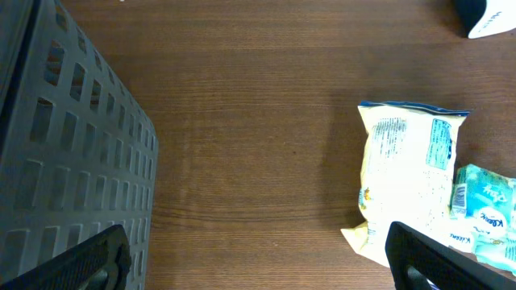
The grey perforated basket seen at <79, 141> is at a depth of 18.3 cm.
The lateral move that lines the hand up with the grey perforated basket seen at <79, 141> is 12.6 cm left.
